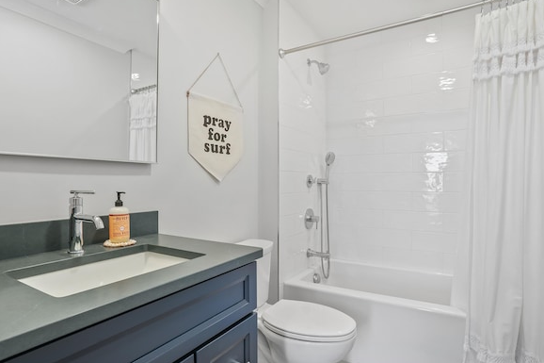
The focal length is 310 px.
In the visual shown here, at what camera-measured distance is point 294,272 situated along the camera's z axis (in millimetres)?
2282

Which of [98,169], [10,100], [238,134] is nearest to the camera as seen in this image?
[10,100]

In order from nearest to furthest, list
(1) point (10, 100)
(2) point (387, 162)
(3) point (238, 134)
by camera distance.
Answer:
(1) point (10, 100) < (3) point (238, 134) < (2) point (387, 162)

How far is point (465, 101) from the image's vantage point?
7.69 feet

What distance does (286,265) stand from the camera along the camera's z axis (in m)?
2.19

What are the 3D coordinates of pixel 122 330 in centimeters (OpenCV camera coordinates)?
(-30, 30, 61)

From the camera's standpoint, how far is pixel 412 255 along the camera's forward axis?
2495 mm

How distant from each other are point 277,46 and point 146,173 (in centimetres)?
134

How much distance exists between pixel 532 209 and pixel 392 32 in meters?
1.83

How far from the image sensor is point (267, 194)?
6.99 feet

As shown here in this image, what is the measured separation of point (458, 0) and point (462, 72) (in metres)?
0.50

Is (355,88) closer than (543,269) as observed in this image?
No

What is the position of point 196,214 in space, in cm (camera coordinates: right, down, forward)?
(-41, 18, 162)

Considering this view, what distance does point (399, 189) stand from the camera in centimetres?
256

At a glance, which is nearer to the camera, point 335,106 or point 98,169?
point 98,169

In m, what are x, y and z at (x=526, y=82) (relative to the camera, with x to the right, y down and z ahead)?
(1.27, -0.49, 1.55)

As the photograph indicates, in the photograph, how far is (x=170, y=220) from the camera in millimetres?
1469

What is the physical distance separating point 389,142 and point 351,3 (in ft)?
3.65

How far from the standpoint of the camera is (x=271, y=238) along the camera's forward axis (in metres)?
2.10

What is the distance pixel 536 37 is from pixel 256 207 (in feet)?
5.85

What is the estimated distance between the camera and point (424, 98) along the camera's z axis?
2.48m

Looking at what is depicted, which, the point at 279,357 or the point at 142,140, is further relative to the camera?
the point at 279,357

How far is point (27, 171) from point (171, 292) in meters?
0.69
